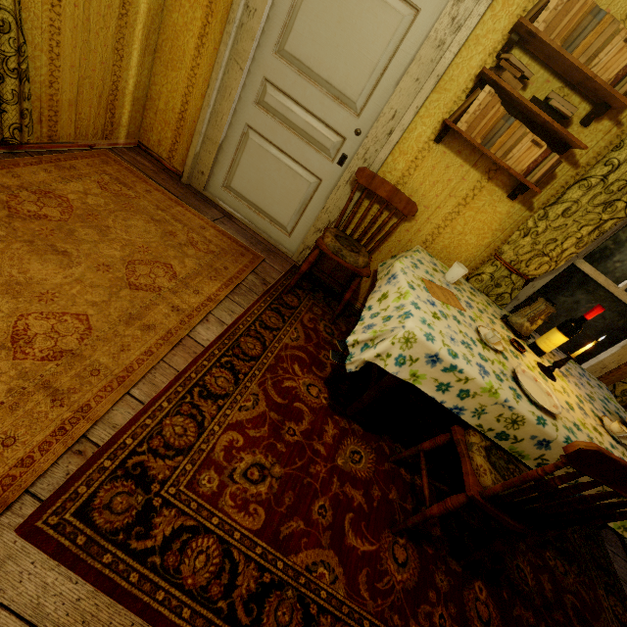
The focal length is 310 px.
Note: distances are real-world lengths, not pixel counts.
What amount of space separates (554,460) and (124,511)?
1.98 m

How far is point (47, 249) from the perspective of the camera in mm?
1762

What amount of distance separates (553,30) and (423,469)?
2.50 meters

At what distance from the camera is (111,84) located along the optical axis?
2.46m

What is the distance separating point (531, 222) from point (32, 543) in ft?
10.1

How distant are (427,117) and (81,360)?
262 centimetres

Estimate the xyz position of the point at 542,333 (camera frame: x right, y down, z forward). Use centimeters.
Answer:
(203, 18, 278)

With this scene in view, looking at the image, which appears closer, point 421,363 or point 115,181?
point 421,363

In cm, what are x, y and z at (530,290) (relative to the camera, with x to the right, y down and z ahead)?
(178, -19, 258)

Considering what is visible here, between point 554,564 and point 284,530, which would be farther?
point 554,564

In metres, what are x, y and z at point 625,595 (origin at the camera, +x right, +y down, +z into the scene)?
(2.29, 2.07, 2.30)

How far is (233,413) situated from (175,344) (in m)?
0.52

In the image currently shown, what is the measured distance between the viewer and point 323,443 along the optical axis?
6.05 ft

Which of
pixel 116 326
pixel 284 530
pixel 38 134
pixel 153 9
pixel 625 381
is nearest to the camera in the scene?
pixel 284 530

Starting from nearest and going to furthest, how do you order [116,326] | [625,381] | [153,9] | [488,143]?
[116,326]
[488,143]
[153,9]
[625,381]

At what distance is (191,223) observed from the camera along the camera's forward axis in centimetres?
263

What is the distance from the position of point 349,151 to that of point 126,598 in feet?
9.43

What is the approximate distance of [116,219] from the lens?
7.22 feet

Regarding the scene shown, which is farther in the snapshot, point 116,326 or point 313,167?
point 313,167

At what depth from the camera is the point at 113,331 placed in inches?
64.3

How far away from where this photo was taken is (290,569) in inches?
52.3

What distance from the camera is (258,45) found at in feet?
7.89

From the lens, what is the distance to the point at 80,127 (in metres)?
2.46
